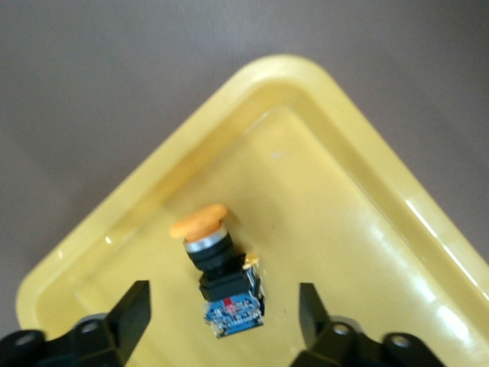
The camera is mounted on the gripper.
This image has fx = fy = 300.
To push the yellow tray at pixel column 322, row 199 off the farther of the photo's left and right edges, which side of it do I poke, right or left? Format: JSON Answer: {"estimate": "right"}
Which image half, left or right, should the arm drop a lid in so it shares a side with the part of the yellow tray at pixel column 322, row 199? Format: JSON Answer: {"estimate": "right"}
